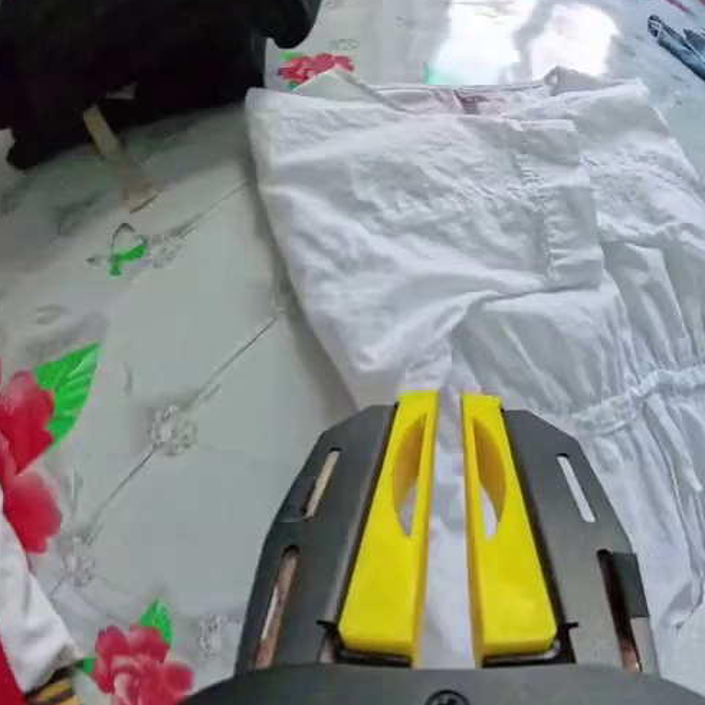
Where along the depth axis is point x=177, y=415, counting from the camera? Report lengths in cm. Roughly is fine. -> 32 centimeters.
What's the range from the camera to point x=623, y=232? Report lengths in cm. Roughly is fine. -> It's about 34 centimeters away.
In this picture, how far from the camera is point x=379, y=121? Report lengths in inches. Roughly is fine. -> Around 16 inches.
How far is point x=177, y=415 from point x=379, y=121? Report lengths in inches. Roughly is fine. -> Approximately 14 inches.
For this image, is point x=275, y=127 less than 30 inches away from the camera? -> yes
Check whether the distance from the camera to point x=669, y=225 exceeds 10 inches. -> yes
